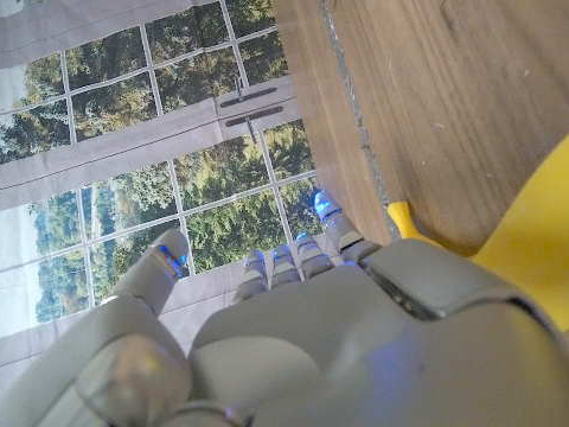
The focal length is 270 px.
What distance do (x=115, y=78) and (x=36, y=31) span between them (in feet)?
0.81

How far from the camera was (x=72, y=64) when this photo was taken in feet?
1.96

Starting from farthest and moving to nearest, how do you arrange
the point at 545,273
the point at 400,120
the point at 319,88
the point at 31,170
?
1. the point at 31,170
2. the point at 319,88
3. the point at 400,120
4. the point at 545,273

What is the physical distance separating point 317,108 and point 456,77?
295 mm

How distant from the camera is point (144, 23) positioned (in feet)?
2.02

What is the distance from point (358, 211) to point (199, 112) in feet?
1.34

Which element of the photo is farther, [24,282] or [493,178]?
[24,282]

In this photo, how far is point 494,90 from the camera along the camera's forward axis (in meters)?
0.13

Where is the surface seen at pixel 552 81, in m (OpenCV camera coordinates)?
(0.098, -0.045, 0.104)

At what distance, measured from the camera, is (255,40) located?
0.60m

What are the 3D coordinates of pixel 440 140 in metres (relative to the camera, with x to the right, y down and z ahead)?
(0.095, -0.041, 0.168)

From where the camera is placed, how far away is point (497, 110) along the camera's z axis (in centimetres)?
12.8

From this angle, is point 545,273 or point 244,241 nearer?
point 545,273

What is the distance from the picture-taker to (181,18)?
0.62 metres

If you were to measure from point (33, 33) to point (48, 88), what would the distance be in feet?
0.50

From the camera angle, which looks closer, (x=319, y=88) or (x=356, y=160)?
(x=356, y=160)

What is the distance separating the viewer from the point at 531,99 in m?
0.11

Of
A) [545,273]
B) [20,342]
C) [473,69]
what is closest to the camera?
[545,273]

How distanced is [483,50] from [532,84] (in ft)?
0.10

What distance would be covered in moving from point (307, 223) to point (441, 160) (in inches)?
14.09

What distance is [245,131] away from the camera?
21.95 inches

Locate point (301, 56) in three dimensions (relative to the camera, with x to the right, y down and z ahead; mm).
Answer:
(27, -240, 449)

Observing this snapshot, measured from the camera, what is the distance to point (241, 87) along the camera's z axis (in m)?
0.58
